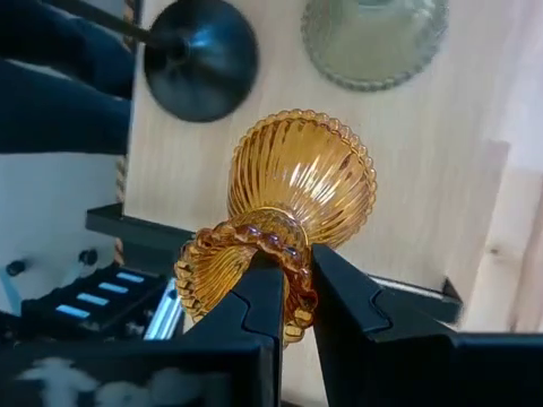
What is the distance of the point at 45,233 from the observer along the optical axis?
1505mm

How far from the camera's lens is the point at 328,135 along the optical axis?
150mm

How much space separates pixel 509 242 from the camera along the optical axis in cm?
31.5

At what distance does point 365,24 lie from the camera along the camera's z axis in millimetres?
181

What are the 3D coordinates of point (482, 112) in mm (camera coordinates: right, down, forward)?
(101, -44, 176)

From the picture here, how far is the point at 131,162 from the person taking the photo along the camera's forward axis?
0.728ft

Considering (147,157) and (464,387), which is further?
(147,157)

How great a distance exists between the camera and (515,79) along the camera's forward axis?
11.62 inches

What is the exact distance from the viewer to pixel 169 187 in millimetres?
221

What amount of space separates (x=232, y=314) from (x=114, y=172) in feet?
4.771

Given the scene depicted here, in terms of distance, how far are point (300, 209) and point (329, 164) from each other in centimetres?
2.4

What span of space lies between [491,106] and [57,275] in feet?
5.645

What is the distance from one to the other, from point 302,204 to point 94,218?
13.7cm

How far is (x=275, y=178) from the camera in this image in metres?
0.138

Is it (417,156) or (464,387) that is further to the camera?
(417,156)

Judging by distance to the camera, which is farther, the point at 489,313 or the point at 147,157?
the point at 489,313

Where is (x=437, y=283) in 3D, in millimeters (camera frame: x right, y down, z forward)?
(89, 43, 196)

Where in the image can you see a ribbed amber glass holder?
(285, 215)
